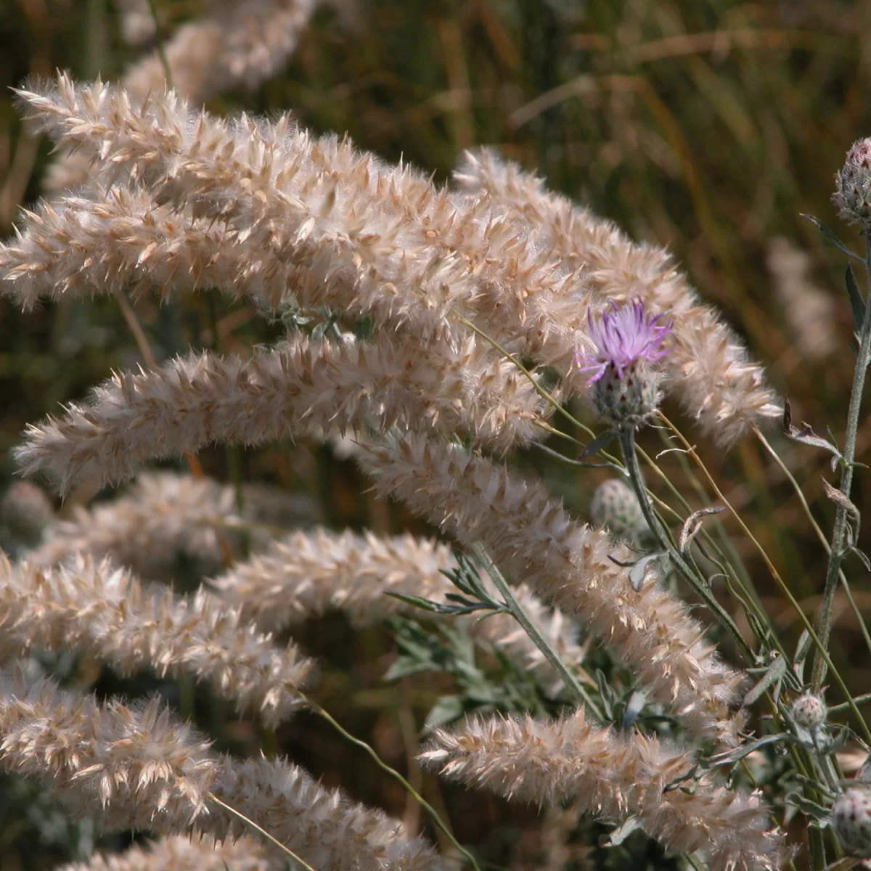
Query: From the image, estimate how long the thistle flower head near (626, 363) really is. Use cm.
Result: ~2.6 cm.
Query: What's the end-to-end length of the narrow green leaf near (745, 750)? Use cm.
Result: ~1.9 cm.
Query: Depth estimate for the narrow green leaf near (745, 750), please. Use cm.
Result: ~32.5 cm.
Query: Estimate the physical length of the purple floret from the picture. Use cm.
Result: ~2.0 cm.
